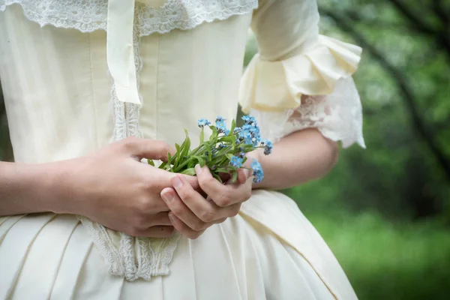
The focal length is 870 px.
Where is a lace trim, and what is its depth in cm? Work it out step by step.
Location: (131, 247)
Edge pixels: (136, 22), (136, 278)
Size in pixels = 278 - 22 = 256 px
True size ≈ 26.8 cm
Distance = focal length × true size / size in pixels = 870 × 26.8 / 256 = 91.1 cm
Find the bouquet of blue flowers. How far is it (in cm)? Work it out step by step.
Location: (220, 150)
Edge pixels: (150, 163), (268, 141)
Size in pixels = √((268 - 150)² + (163 - 141)²) = 120 px
True size ≈ 11.9 cm
Distance = focal length × true size / size in pixels = 870 × 11.9 / 120 = 86.3 cm
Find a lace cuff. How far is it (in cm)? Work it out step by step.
Location: (304, 81)
Edge pixels: (239, 94), (356, 91)
Size in pixels = √((356 - 239)² + (94 - 91)²) = 117 px
True size ≈ 14.8 cm
Distance = focal length × true size / size in pixels = 870 × 14.8 / 117 = 110.1 cm
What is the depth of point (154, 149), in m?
0.896
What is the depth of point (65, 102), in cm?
94.4
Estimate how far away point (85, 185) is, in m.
0.885
